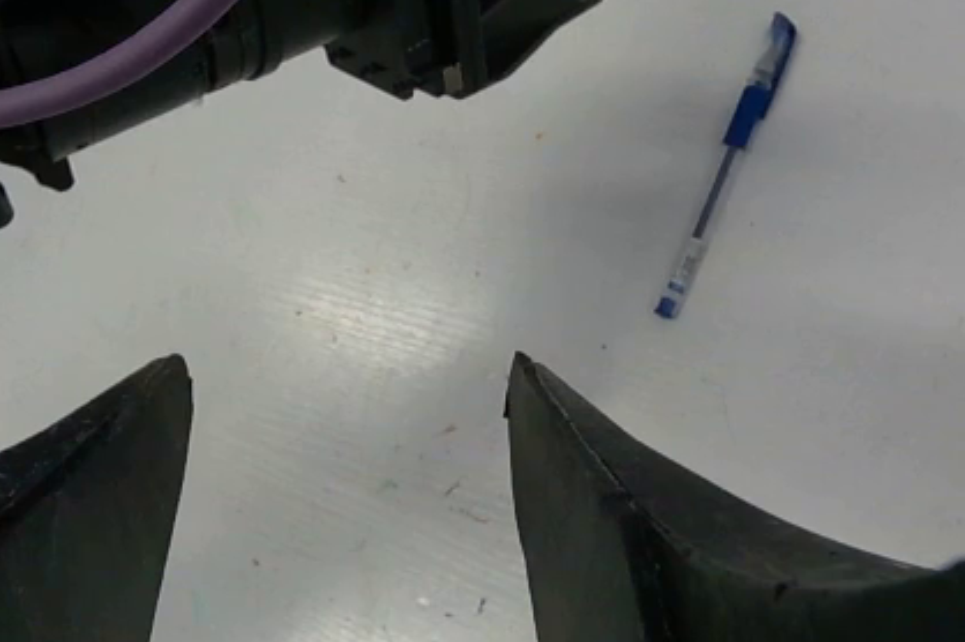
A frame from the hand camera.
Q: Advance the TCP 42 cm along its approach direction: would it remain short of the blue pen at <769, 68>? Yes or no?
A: no
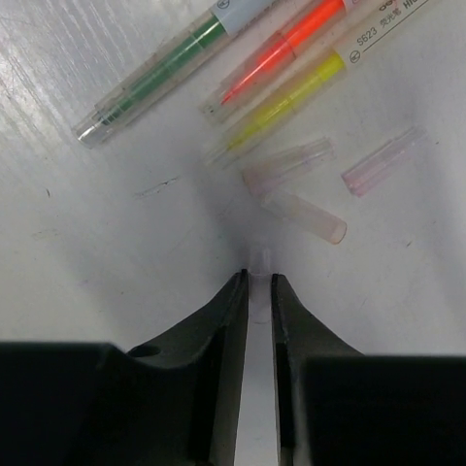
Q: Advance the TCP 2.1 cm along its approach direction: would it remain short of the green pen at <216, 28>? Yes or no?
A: yes
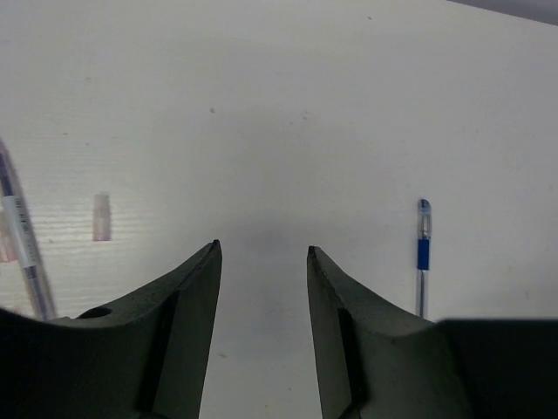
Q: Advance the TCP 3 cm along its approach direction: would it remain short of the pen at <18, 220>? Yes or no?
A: yes
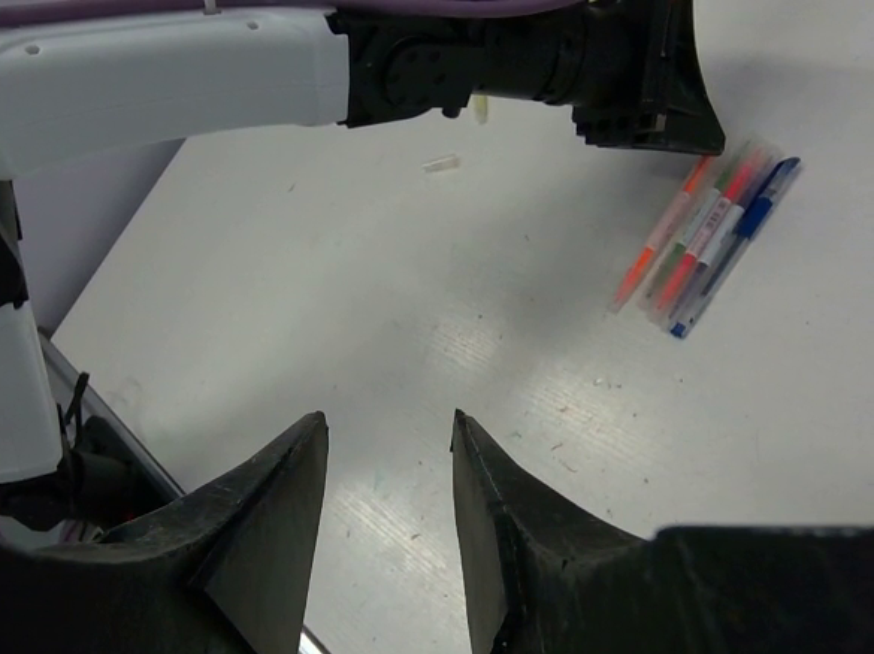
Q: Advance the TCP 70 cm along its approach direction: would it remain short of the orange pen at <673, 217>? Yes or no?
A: no
